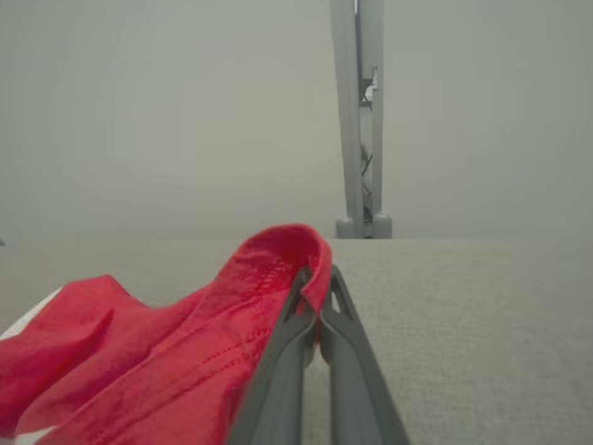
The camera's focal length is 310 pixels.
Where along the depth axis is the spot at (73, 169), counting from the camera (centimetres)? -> ~70.1cm
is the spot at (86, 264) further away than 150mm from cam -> Yep
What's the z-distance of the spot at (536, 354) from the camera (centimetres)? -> ~16.1cm
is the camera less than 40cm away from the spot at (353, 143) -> Nope
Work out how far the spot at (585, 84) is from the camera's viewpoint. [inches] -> ~16.9in
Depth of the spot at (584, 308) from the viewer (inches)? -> ~7.2in
